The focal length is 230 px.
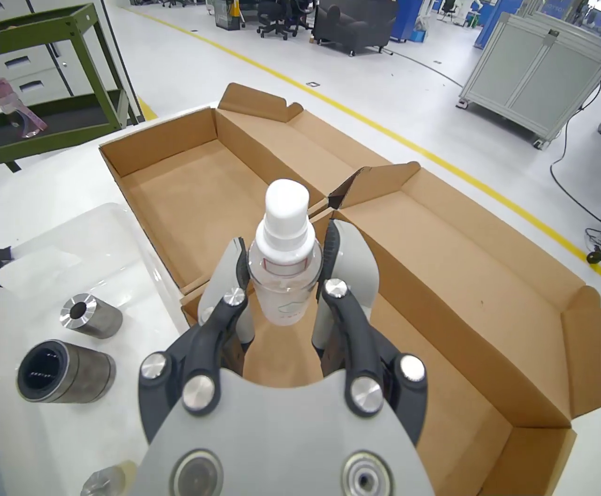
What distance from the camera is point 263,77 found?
214.9 centimetres

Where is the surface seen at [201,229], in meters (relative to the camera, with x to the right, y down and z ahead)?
(-0.136, -0.014, 0.338)

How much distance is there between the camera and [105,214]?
0.24 metres

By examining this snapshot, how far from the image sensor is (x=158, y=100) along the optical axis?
5.973ft

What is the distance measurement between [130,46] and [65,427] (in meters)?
4.13

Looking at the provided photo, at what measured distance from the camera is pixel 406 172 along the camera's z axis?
381mm

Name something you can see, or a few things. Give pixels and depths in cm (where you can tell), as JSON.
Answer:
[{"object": "steel cylinder", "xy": [89, 316], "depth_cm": 21.9}, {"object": "steel bearing", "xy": [63, 372], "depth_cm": 17.3}, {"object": "small clear spray bottle", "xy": [285, 263]}, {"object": "green cart", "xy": [57, 108], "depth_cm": 87.8}]

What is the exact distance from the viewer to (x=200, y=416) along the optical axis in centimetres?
5.3

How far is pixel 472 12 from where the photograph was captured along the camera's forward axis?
3944 mm

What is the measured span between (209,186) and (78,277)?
0.22m

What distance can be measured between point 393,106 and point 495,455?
2288mm

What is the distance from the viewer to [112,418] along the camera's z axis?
8.31 inches

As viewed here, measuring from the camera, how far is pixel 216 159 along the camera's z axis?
0.43 meters

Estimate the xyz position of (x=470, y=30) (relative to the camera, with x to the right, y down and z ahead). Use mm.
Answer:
(3792, -4420, 4169)

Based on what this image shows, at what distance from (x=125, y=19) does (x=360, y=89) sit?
4860 mm

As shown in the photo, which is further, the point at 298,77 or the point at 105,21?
the point at 298,77

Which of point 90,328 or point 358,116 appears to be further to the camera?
point 358,116

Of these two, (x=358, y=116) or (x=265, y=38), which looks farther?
(x=265, y=38)
